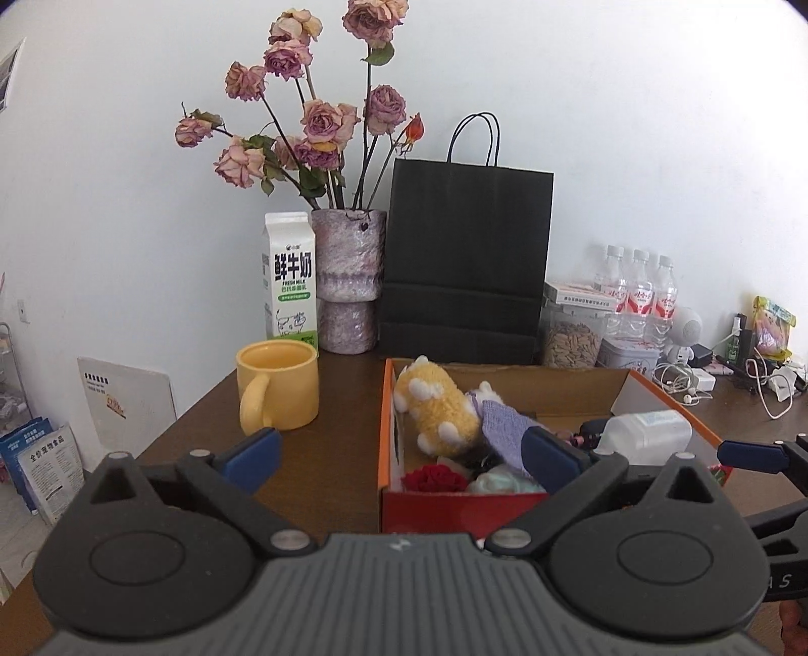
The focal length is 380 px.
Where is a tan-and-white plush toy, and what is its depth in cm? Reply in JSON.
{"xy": [447, 420], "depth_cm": 34.3}
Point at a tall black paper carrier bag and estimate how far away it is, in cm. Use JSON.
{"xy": [467, 231], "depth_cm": 56.2}
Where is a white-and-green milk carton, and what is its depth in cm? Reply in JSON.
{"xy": [287, 249], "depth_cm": 53.2}
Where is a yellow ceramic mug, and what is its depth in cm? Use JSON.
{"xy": [276, 372], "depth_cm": 37.5}
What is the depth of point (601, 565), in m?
0.046
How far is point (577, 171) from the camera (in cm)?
60.3
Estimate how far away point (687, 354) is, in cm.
63.1
